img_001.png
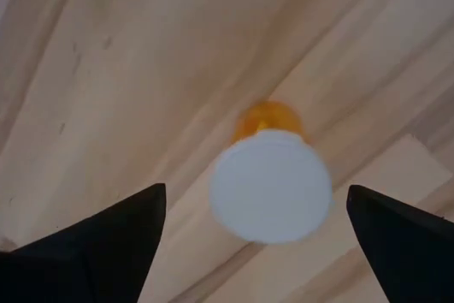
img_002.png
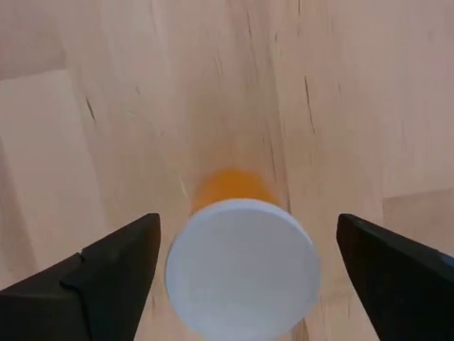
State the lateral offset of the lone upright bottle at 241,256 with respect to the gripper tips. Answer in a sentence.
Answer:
The sideways correction needed to align the end effector with the lone upright bottle at 241,256 is 0.006 m to the left.
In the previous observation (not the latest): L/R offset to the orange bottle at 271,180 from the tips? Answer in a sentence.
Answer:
The lateral shift required before the jaws line up with the orange bottle at 271,180 is 0.002 m to the right.
